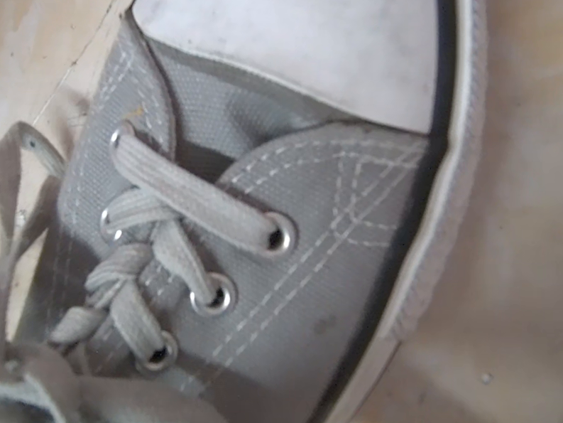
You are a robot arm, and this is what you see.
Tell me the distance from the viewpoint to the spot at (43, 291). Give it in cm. Approximately 10.9cm
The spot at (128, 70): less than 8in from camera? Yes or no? Yes
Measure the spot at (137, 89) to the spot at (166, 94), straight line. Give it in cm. Approximately 0.7cm
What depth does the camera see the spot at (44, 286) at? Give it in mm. Approximately 109mm
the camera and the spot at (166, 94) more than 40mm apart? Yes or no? Yes
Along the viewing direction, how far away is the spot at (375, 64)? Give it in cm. Approximately 9.3cm
